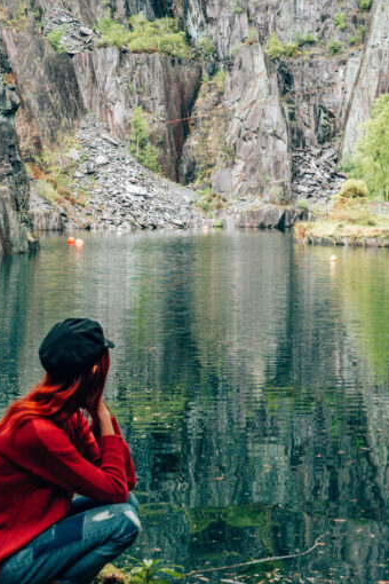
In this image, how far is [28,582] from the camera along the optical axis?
382 cm

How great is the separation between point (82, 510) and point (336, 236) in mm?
53146

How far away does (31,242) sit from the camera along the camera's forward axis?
4818 cm

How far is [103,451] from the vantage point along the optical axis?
159 inches

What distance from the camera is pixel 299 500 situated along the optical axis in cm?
860

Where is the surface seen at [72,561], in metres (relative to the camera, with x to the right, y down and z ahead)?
(-0.62, 1.37, 3.87)

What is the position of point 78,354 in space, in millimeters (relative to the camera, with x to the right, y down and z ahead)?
(-567, 303, 3676)

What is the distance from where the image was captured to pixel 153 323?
65.1 feet

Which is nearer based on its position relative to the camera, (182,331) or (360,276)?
(182,331)

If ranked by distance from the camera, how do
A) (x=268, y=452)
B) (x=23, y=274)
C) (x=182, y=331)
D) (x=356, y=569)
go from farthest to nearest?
(x=23, y=274) > (x=182, y=331) > (x=268, y=452) > (x=356, y=569)

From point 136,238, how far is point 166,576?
59901mm

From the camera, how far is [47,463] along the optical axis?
3606 mm

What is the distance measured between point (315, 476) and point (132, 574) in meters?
3.78

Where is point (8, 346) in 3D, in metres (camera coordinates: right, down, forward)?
(-3.97, 1.16, 16.08)

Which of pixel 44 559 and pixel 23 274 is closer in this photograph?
pixel 44 559

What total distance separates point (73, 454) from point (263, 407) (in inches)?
359

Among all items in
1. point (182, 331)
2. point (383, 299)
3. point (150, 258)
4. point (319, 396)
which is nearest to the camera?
point (319, 396)

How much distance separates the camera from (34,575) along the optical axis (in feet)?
12.5

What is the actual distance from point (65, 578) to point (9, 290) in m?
22.8

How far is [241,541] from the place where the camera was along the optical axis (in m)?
7.55

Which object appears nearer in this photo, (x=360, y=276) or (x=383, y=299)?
(x=383, y=299)

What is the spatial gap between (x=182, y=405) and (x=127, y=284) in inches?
636

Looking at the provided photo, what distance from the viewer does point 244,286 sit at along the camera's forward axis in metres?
28.1
